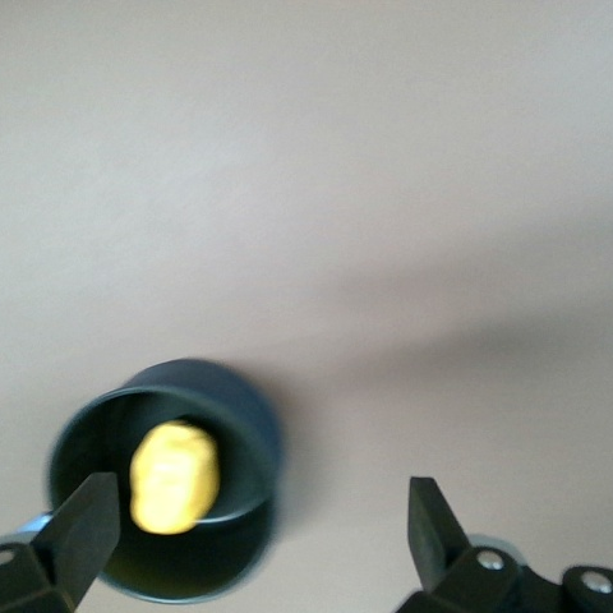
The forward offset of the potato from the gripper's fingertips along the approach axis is 18 centimeters.
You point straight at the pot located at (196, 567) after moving 7 centimeters to the left and 17 centimeters down.
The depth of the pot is 38 centimeters.
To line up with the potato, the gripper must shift left.
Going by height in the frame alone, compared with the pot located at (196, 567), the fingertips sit higher.
